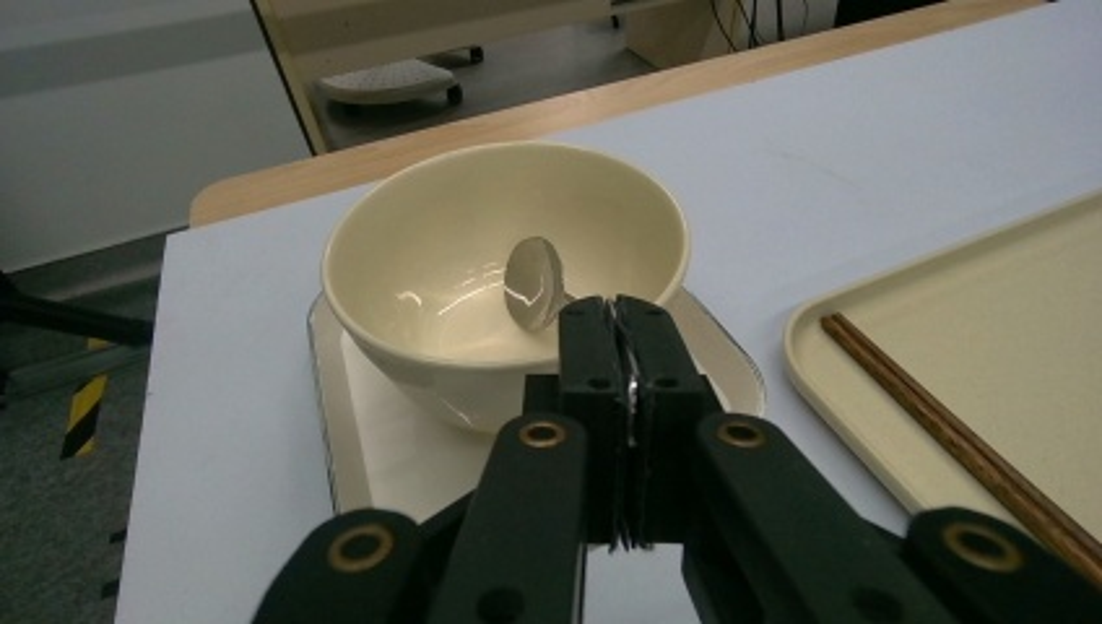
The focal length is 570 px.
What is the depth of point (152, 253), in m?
1.30
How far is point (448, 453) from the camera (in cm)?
20.5
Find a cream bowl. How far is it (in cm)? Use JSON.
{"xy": [443, 245], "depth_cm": 23.5}
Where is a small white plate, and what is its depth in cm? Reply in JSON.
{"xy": [352, 440], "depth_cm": 20.5}
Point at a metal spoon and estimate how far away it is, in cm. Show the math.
Position in the image: (534, 282)
Edge pixels: (538, 237), (538, 331)
Apparent size = 331 - 237 = 94 px
Real size ≈ 4.1 cm
Depth = focal length · real size / apparent size = 570 · 4.1 / 94 = 24.9 cm
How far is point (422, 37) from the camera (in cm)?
128.1
